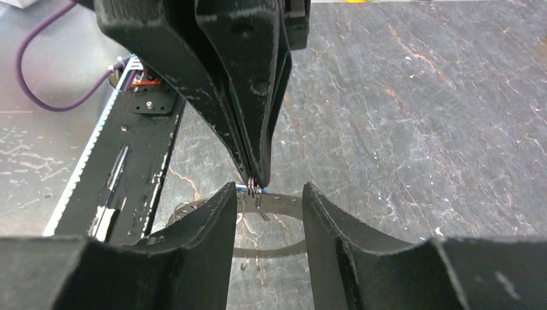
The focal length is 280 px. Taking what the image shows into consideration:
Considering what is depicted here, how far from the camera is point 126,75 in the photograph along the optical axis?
0.498 meters

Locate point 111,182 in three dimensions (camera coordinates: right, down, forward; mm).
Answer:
(-219, 36, 379)

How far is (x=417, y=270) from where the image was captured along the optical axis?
0.037 meters

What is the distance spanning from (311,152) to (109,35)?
0.335 metres

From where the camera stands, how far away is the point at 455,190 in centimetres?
35.7

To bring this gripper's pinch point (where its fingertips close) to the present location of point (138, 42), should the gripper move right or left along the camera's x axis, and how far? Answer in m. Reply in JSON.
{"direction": "left", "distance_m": 0.039}

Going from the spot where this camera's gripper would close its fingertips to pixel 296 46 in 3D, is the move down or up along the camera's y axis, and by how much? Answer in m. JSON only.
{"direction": "up", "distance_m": 0.077}

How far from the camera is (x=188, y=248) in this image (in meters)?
0.065

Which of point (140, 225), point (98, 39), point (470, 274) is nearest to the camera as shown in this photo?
point (470, 274)

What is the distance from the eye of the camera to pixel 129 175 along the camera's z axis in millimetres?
385

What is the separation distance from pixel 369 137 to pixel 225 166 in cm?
21.3

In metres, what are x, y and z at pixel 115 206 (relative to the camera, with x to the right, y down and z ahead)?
(-0.204, 0.066, 0.361)

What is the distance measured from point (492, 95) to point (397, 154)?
206 mm

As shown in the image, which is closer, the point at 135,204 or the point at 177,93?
the point at 135,204

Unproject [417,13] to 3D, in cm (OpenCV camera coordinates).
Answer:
(29.7, -29.2, 56.6)

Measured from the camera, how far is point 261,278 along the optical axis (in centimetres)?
31.0

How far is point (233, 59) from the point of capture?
0.310 ft

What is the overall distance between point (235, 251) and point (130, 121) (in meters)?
0.265

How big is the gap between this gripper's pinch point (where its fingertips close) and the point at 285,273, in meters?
0.200

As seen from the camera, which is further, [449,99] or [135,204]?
[449,99]

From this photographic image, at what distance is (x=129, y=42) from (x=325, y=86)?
411 mm

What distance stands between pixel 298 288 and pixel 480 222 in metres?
0.235

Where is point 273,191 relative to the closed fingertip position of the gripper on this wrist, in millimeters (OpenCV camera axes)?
(4, 30, 218)

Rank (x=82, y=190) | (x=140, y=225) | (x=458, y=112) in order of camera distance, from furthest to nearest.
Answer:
(x=458, y=112) > (x=82, y=190) > (x=140, y=225)

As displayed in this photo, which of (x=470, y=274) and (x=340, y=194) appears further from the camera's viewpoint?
(x=340, y=194)

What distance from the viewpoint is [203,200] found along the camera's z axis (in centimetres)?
35.8

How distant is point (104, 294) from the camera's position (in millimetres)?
36
